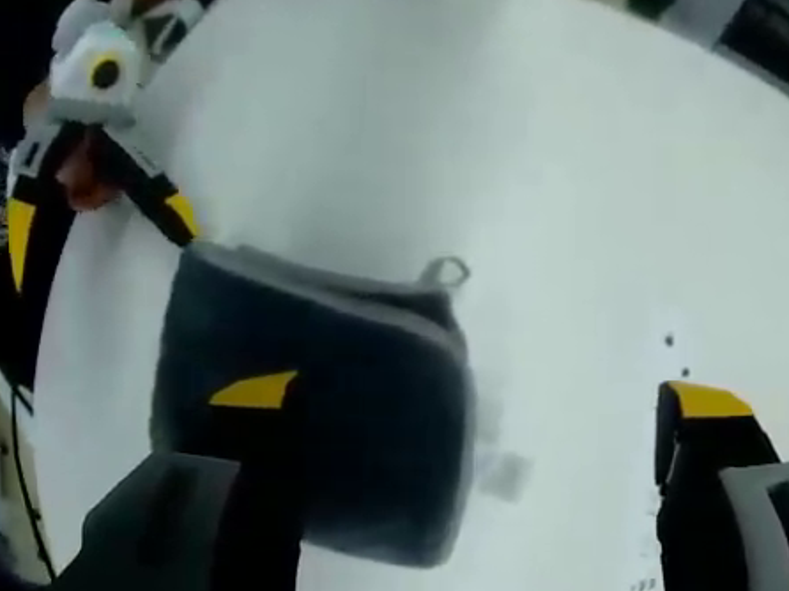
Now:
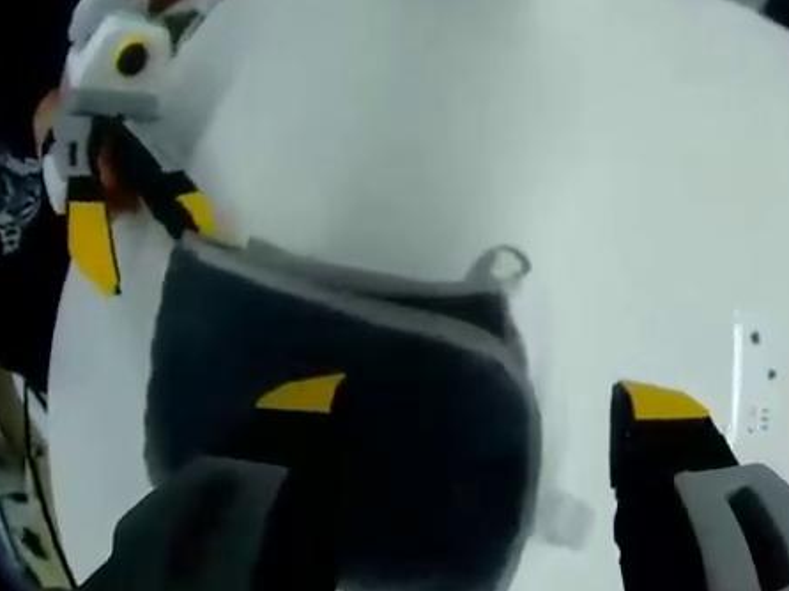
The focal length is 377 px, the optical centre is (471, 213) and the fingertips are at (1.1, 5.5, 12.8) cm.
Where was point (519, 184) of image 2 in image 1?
[465, 202]
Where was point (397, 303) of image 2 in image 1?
[360, 298]
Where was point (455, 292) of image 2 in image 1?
[409, 291]
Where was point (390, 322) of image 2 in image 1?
[354, 312]
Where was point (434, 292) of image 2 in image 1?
[391, 291]
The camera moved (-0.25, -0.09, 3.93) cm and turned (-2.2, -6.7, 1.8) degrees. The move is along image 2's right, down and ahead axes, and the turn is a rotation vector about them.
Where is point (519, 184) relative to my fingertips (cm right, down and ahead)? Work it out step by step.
In image 1: (465, 202)
Lens distortion: small
With the camera's turn undone = (465, 202) rotated by (2.2, 6.7, -1.8) degrees = (509, 187)
Disparity in x = 509 - 519 = -10 px
Pixels from centre = 509 - 471 = 38 px
Depth = (focal length * move right - pixels from centre * move ahead) / disparity = (377 * (-0.25) - 38 * 3.93) / (-10) = (-94.25 - 149.34) / (-10) = -243.59 / (-10) = 24.4 cm
Right of the camera = (x - centre x) * depth / focal length = (519 - 471) * 24.4 / 377 = 3.1 cm
Down from the camera = (y - centre y) * depth / focal length = (184 - 213) * 24.4 / 377 = -1.9 cm
Offset = (right, down, depth) - fingertips = (3.1, -1.9, 24.4) - (1.1, 5.5, 12.8) = (2.0, -7.4, 11.6) cm
Between the fingers? no
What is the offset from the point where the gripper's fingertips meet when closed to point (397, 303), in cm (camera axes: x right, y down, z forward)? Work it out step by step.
In image 1: (360, 298)
Lens distortion: too large to triangulate
Depth ≈ 17.1 cm
Right of the camera ≈ -3.5 cm
Down from the camera ≈ 4.2 cm
Offset = (right, down, depth) - fingertips = (-3.5, 4.2, 17.1) - (1.1, 5.5, 12.8) = (-4.6, -1.3, 4.3) cm
Between the fingers? no
